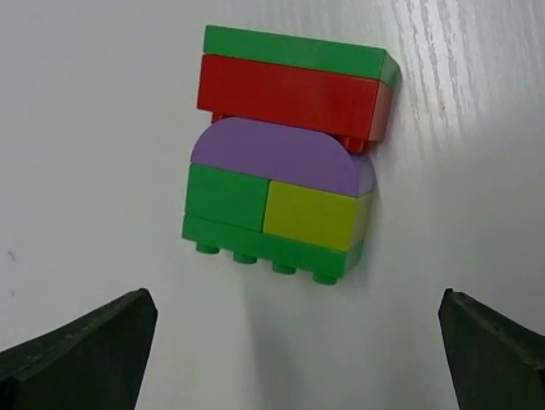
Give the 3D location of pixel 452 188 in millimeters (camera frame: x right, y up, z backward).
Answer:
(67, 6, -182)

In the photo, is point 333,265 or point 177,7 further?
point 177,7

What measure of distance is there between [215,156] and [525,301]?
125 mm

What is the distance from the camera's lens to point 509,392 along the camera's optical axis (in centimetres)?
9.4

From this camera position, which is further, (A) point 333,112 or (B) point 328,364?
(B) point 328,364

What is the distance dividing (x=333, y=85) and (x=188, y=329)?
130 millimetres

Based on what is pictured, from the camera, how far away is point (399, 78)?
0.608ft

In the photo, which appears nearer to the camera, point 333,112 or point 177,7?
point 333,112

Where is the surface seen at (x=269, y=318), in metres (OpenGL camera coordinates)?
(-0.001, -0.049, -0.215)

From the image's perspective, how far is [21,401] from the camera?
8.7 centimetres

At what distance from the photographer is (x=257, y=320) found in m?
0.217

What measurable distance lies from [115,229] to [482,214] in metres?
0.163

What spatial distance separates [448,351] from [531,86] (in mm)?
96

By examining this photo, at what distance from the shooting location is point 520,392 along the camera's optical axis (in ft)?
0.291

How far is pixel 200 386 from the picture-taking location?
0.232 m

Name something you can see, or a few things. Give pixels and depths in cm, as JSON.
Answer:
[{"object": "block", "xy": [284, 154], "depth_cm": 17.3}]

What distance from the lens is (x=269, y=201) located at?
177 millimetres

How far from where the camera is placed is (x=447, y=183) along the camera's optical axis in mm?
182
